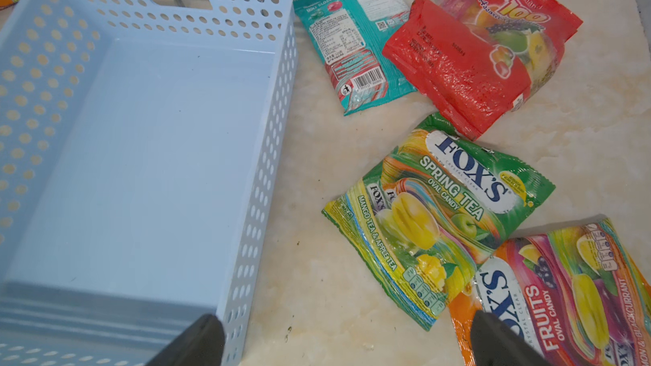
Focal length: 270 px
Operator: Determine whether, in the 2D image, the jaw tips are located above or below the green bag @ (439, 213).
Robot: Below
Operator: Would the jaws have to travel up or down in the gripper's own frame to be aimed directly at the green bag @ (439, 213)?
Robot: Down
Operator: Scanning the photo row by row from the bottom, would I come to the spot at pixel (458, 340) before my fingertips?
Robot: Yes
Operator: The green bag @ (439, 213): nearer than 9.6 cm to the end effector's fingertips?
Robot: No
